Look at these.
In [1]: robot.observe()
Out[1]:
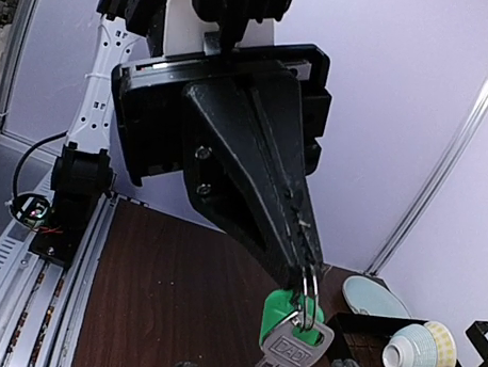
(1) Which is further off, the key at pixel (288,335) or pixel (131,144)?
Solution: Pixel (131,144).
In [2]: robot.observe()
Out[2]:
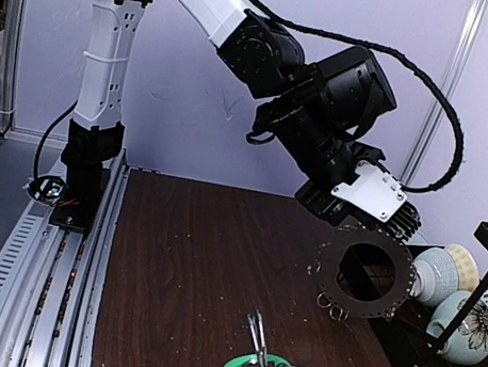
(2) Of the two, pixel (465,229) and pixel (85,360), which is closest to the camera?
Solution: Pixel (85,360).
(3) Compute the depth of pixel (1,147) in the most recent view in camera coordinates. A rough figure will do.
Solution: 64 centimetres.
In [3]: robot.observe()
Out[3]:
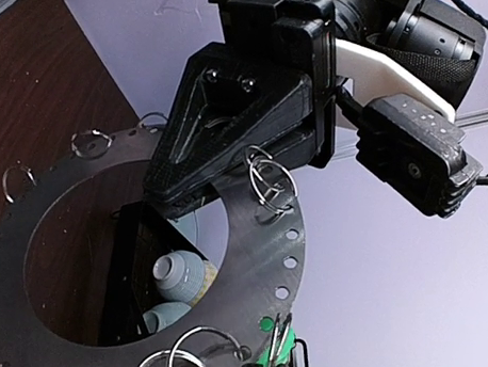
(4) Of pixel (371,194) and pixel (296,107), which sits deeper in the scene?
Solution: Pixel (371,194).
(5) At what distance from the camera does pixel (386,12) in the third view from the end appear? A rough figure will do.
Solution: 65 centimetres.
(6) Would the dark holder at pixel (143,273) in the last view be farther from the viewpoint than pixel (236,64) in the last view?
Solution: Yes.
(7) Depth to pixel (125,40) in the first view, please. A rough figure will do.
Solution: 46 centimetres.
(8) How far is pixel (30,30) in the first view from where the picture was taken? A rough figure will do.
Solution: 58 centimetres.
